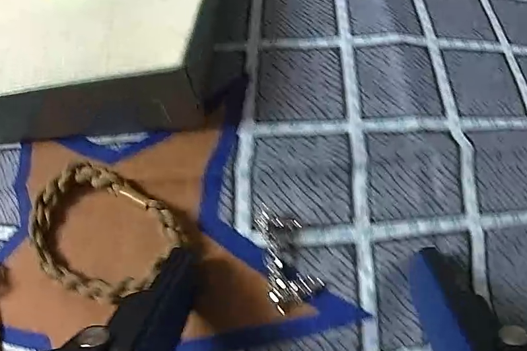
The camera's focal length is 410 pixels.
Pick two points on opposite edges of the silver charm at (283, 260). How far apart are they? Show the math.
Actual size ≈ 3.4 cm
Edge pixels: (263, 208), (301, 304)
Size in the image = √((301 - 263)² + (304 - 208)²) = 103 px
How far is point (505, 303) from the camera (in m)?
0.12
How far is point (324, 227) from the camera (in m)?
0.13
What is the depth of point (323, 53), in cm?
16.8
